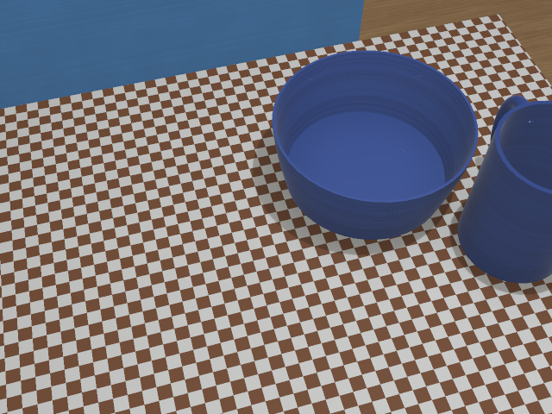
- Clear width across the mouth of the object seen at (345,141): 6.0 inches
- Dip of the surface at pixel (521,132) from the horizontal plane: 90 degrees
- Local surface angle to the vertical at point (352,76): 9 degrees
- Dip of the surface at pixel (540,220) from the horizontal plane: 90 degrees
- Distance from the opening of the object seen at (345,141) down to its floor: 2.4 inches
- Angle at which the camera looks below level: 55 degrees
